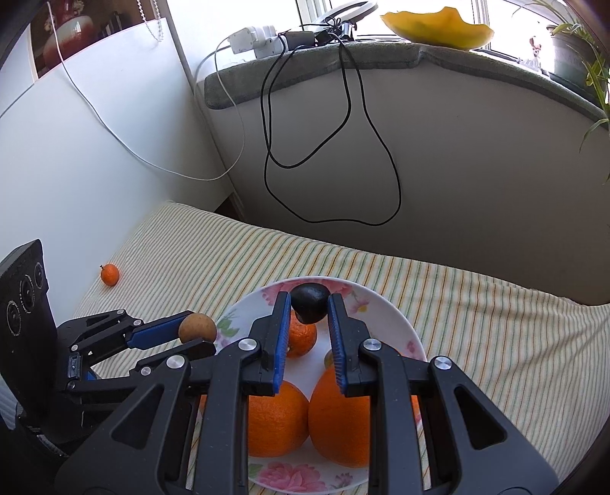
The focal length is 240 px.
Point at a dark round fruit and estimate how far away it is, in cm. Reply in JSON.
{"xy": [310, 296], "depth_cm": 12.0}
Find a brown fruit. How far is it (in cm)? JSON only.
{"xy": [198, 325], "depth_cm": 13.3}
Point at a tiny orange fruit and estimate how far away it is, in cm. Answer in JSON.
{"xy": [109, 275], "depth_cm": 28.2}
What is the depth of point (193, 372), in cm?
6.4
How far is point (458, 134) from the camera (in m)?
0.256
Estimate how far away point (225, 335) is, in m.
0.181
